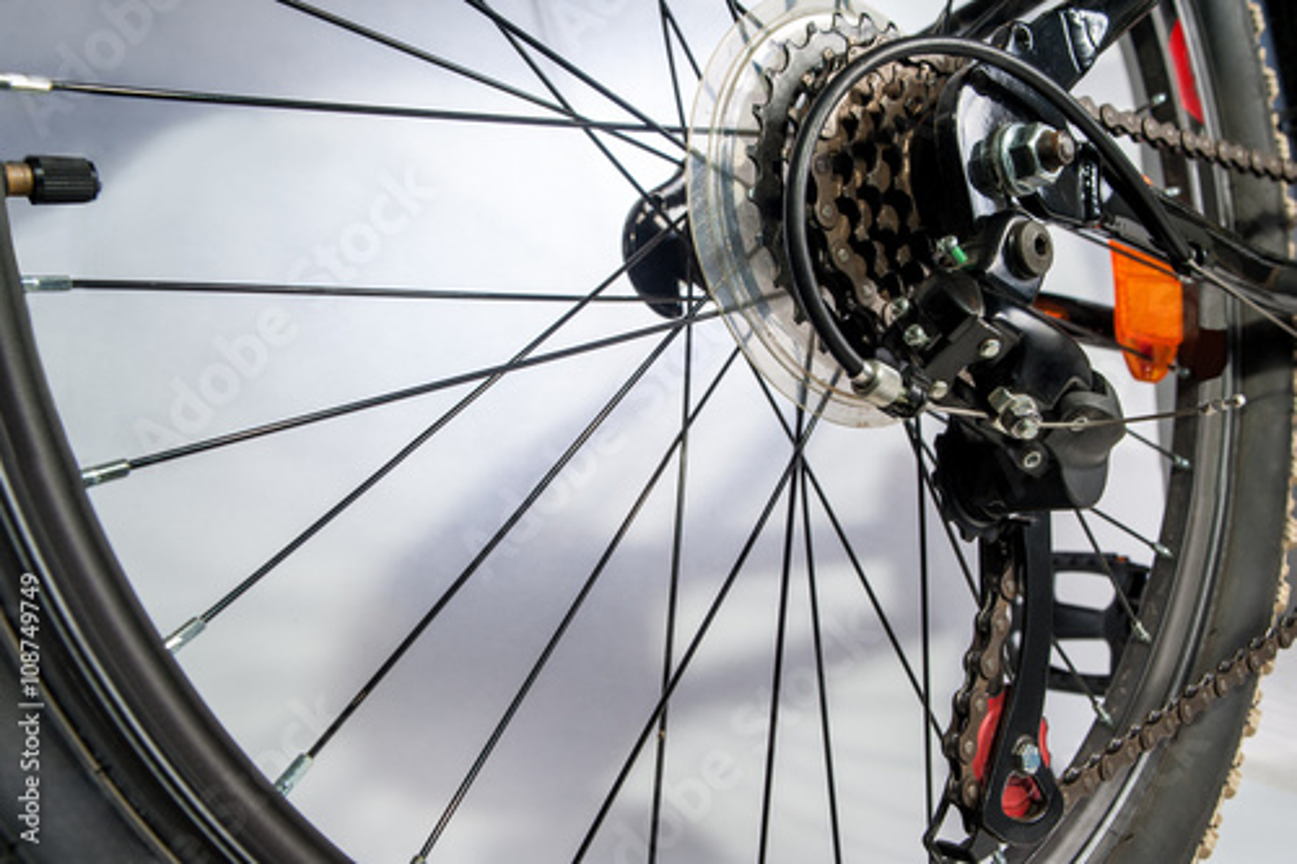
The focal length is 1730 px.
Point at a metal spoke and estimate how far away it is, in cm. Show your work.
Location: (322, 107)
Edges: (1, 81), (670, 133)
Apparent size = √((670 − 1)² + (133 − 81)²) = 671 px
Real size ≈ 22.3 cm
Distance = focal length × real size / apparent size = 1730 × 22.3 / 671 = 57.5 cm
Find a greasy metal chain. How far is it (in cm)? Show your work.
Location: (979, 688)
Edges: (955, 805), (1002, 574)
Apparent size = √((1002 − 955)² + (805 − 574)²) = 236 px
Real size ≈ 7.8 cm
Distance = focal length × real size / apparent size = 1730 × 7.8 / 236 = 57.2 cm
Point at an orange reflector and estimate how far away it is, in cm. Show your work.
Location: (1147, 312)
Edges: (1134, 250), (1158, 380)
Apparent size = √((1158 − 1134)² + (380 − 250)²) = 132 px
Real size ≈ 5.4 cm
Distance = focal length × real size / apparent size = 1730 × 5.4 / 132 = 70.8 cm
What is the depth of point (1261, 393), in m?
0.715
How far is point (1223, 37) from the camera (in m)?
0.725
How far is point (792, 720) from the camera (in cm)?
88.1
